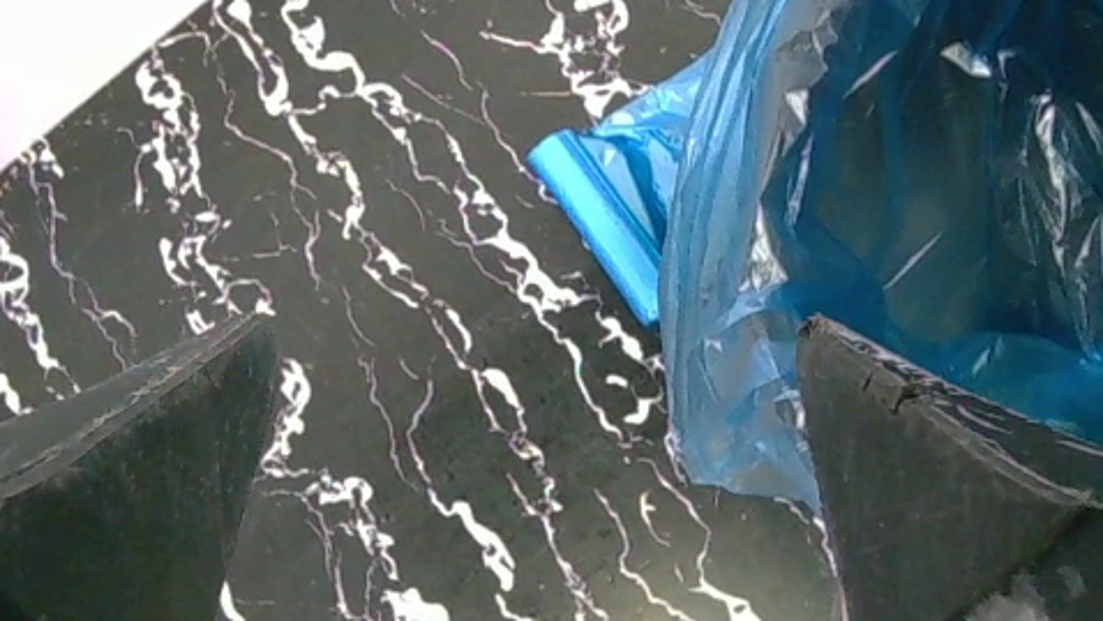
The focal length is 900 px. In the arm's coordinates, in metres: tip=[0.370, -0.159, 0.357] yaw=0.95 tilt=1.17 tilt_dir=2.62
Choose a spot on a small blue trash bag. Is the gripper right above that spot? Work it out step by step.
Small blue trash bag: pixel (970, 130)
Where the gripper would land: (687, 444)
Gap right in the picture ~ 0.116 m
Gap up in the picture ~ 0.100 m
Picture right, in the arm's axes = (cos(yaw), sin(yaw)) = (cos(0.95), sin(0.95)) = (0.582, 0.813)
Picture up, in the arm's axes = (-sin(yaw), cos(yaw)) = (-0.813, 0.582)
Move = gap right * picture right + gap up * picture up = 0.116 * (0.582, 0.813) + 0.100 * (-0.813, 0.582) = (-0.014, 0.153) m
Target = tip + move = (0.370, -0.159) + (-0.014, 0.153) = (0.356, -0.006) m
Length of the move = sqrt((-0.014)**2 + 0.153**2) = 0.154 m
Lined up (within 0.02 m)? 0.154 >= 0.02, so no
